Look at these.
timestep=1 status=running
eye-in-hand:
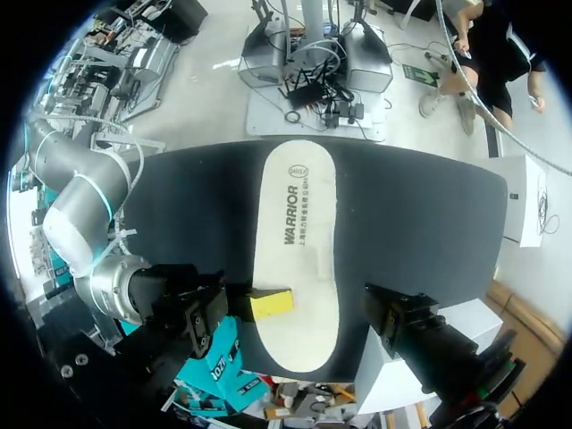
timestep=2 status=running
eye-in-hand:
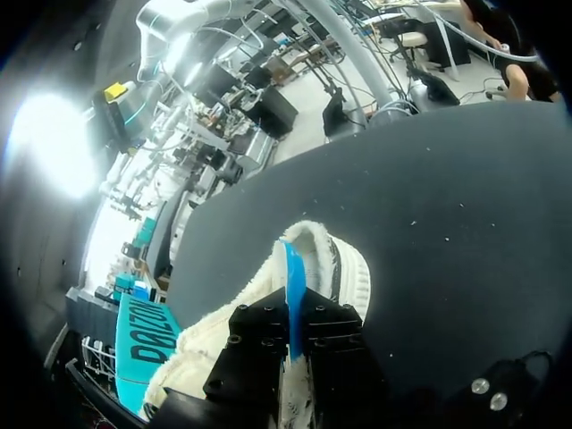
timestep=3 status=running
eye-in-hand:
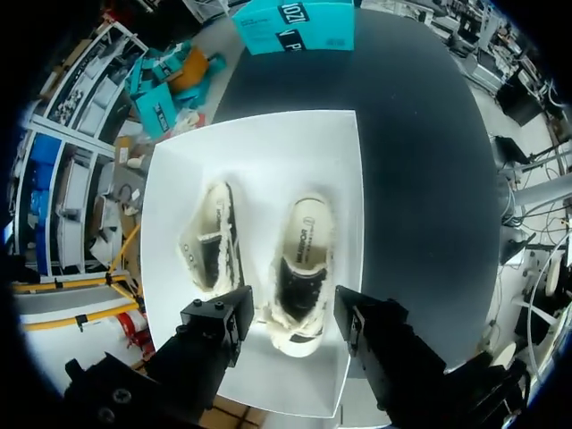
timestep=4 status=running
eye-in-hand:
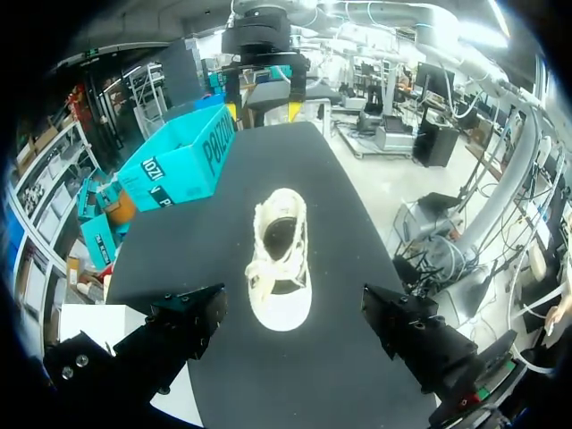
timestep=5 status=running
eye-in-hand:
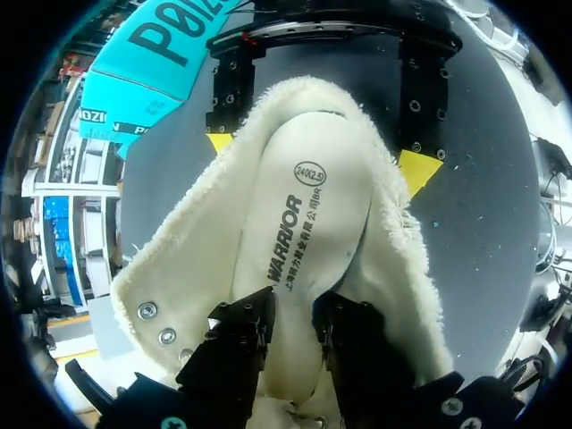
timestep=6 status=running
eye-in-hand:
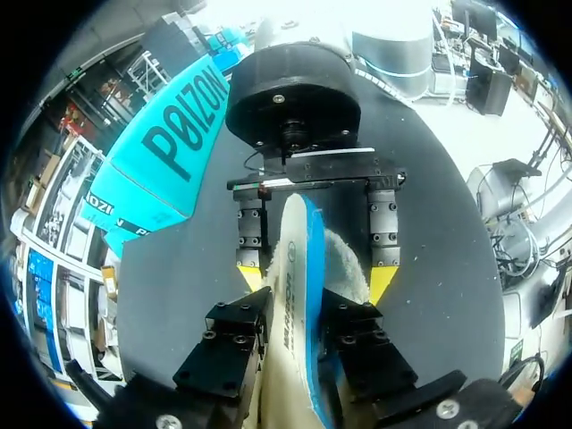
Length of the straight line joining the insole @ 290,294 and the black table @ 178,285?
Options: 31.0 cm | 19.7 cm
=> 19.7 cm
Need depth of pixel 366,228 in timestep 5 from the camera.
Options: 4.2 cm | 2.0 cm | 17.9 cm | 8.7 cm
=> 8.7 cm
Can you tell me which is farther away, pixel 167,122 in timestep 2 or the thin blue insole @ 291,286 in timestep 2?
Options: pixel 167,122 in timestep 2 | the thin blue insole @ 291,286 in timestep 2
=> pixel 167,122 in timestep 2
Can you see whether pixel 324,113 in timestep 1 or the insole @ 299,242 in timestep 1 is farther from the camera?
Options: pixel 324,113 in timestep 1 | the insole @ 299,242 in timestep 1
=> pixel 324,113 in timestep 1
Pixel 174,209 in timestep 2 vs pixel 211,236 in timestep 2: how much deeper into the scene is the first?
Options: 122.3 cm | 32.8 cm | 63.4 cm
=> 63.4 cm
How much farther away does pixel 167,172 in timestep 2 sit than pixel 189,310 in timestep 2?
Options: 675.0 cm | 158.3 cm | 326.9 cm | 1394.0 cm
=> 326.9 cm
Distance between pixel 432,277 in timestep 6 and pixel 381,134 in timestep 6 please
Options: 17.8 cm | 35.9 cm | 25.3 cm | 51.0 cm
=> 17.8 cm
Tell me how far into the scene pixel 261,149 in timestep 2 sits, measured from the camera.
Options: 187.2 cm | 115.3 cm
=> 187.2 cm
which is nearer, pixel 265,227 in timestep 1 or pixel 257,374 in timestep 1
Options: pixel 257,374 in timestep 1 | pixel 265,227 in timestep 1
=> pixel 265,227 in timestep 1
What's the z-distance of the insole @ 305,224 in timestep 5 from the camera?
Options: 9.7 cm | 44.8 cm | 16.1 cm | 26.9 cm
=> 9.7 cm
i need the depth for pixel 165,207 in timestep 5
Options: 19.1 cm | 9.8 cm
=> 19.1 cm
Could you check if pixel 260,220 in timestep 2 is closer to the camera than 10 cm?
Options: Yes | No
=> No
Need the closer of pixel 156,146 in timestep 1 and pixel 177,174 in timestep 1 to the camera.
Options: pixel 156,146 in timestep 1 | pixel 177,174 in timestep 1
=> pixel 177,174 in timestep 1
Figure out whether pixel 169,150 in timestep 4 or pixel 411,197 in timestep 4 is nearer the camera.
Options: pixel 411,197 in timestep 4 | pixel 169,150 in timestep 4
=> pixel 169,150 in timestep 4
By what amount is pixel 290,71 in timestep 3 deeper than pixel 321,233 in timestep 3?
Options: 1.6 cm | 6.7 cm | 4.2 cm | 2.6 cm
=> 6.7 cm
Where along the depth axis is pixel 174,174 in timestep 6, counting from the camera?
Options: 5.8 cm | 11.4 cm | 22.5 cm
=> 22.5 cm
